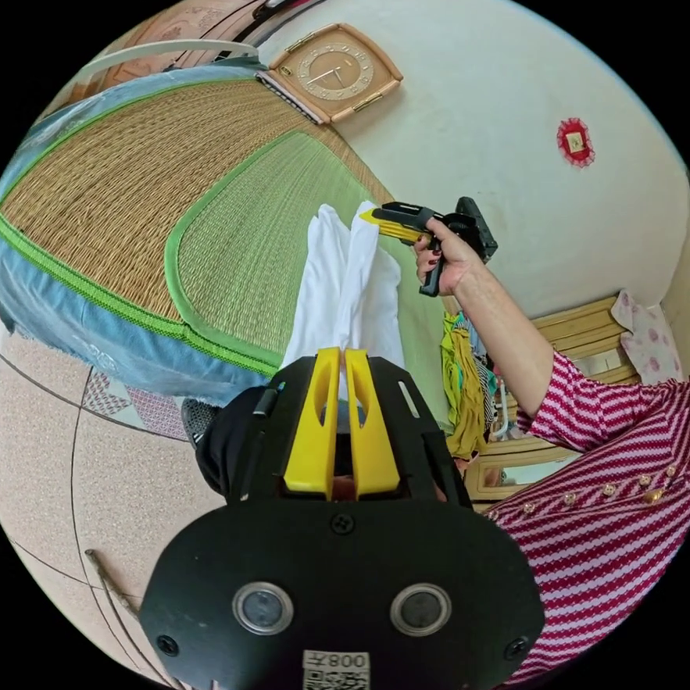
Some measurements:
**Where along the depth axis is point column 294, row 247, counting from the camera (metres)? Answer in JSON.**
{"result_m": 0.348}

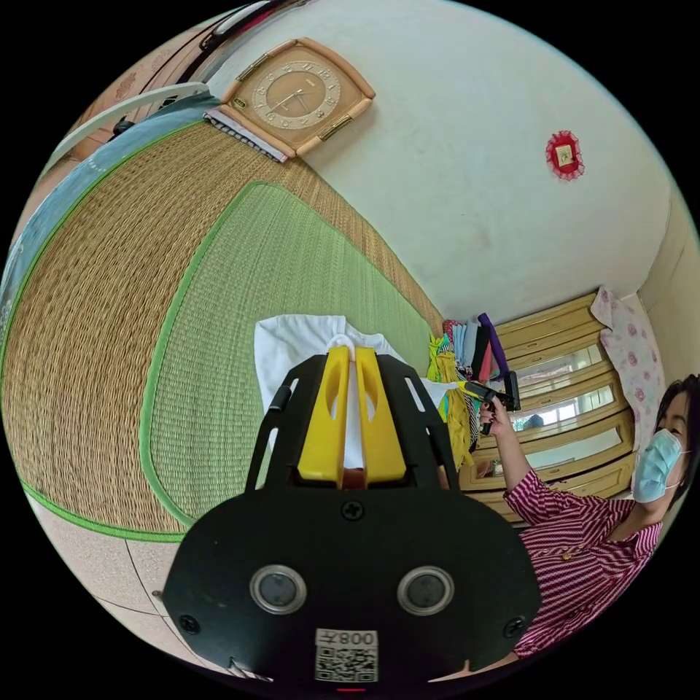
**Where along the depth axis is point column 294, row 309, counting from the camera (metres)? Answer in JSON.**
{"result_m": 0.406}

